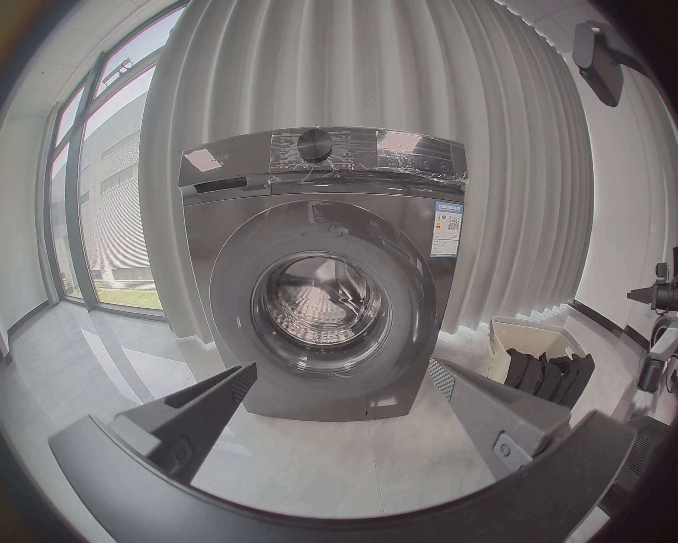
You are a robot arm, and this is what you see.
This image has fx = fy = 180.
[request] Work out how far the surface at (354, 139) is from the camera's viewpoint.
[reply] Estimated at 277 millimeters.
[request] ok so the surface at (444, 410) and the washing machine seen at (317, 211), which one is further away from the camera in this shot
[reply] Probably the surface at (444, 410).
[request] Compute the depth of the surface at (245, 276) in camera coordinates.
[reply] Looks like 331 millimeters.
[request] What is the distance between the camera and the surface at (260, 192)?
[reply] Estimated at 301 millimeters.
[request] Give the depth of the surface at (323, 127) relative to the camera.
[reply] It's about 274 millimeters away.
[request] Tell me how far into the scene the surface at (348, 149) sits, measured from the camera.
[reply] It's roughly 279 millimeters from the lens.
